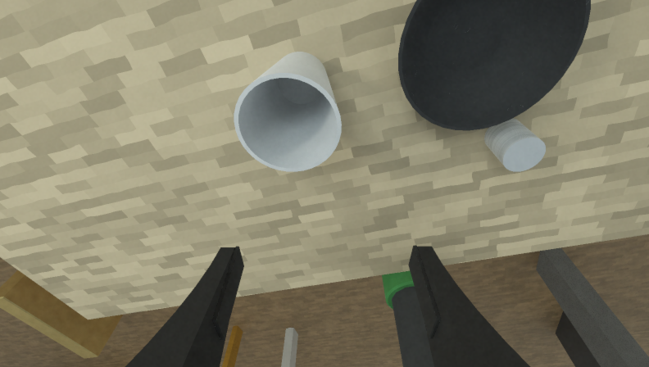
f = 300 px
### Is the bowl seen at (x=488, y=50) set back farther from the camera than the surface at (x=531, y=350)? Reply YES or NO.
NO

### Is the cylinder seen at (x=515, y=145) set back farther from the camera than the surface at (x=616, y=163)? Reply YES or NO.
NO

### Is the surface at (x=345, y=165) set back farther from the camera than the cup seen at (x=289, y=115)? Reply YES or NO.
YES

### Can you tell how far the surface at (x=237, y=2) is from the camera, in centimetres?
Maybe 25.1 cm.

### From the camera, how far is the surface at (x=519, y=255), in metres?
Roughly 1.519 m.

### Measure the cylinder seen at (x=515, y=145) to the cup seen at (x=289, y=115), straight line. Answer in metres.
Looks like 0.213 m.

